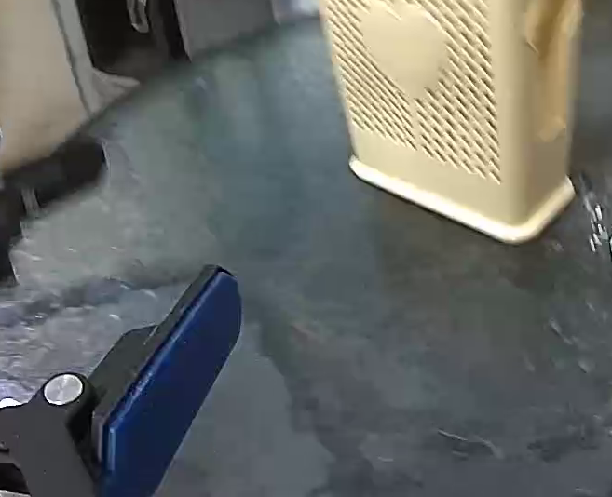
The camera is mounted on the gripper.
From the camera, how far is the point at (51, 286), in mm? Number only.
343
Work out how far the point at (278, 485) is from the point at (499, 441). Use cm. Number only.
8.6
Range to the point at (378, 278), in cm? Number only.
29.1
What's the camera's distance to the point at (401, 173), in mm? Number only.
331
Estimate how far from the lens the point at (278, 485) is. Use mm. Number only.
214
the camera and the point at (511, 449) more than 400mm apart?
no
